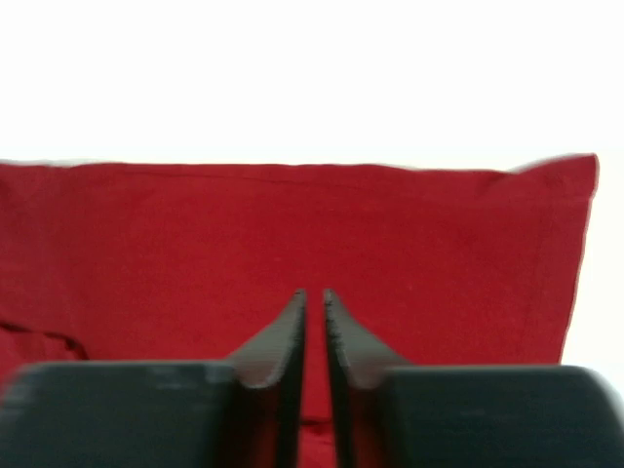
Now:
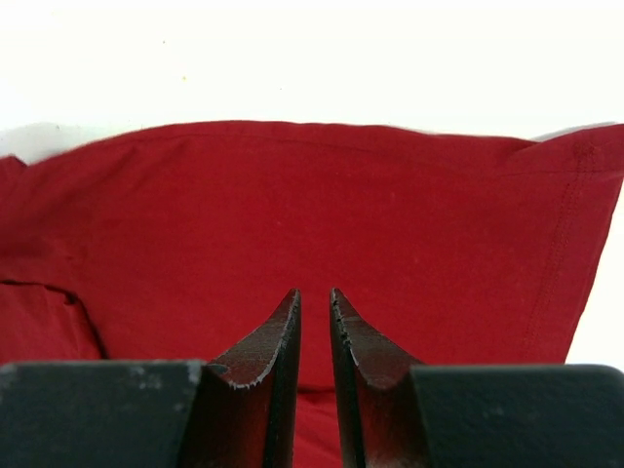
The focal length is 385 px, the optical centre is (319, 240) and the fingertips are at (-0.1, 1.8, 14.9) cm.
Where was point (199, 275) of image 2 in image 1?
[200, 313]
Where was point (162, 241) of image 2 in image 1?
[163, 281]
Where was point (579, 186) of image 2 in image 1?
[553, 211]
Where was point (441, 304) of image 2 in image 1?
[436, 327]
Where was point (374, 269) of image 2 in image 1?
[371, 298]
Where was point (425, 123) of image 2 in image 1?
[414, 160]
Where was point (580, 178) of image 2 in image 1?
[553, 204]
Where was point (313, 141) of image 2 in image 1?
[307, 181]
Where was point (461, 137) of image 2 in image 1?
[444, 172]
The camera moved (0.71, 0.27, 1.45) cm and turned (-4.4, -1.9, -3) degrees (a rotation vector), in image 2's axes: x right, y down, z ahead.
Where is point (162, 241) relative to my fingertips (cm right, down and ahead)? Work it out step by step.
Match in image 1: (163, 281)
Lens distortion: small
Without the rotation = (163, 281) rotated by (4.4, 1.9, 3) degrees = (177, 243)
Shift in x = 177 − 162 = 15 px
Pixels from centre = 177 − 319 = -142 px
Depth = (focal length × move right − pixels from centre × move ahead) / shift = (385 × 0.71 − (-142) × 1.45) / 15 = (273.35 − (-205.9)) / 15 = 479.25 / 15 = 31.9 cm
Right of the camera = (x − centre x) × depth / focal length = (162 − 319) × 31.9 / 385 = -13.0 cm
Down from the camera = (y − centre y) × depth / focal length = (241 − 240) × 31.9 / 385 = 0.1 cm
Offset = (right, down, depth) − fingertips = (-13.0, 0.1, 31.9) − (-0.1, 1.8, 14.9) = (-12.9, -1.7, 17.0) cm
Would closing now pinch that exact spot? no
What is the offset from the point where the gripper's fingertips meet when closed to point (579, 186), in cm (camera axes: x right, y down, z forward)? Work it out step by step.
Match in image 1: (553, 211)
Lens distortion: small
Without the rotation = (553, 211) rotated by (4.4, 1.9, 3) degrees = (575, 193)
Shift in y = 193 − 186 = 7 px, too small to triangulate
Estimated depth ≈ 21.6 cm
Right of the camera ≈ 14.8 cm
Down from the camera ≈ -3.1 cm
Offset = (right, down, depth) − fingertips = (14.8, -3.1, 21.6) − (-0.1, 1.8, 14.9) = (14.9, -4.9, 6.7) cm
Would closing now pinch that exact spot? no
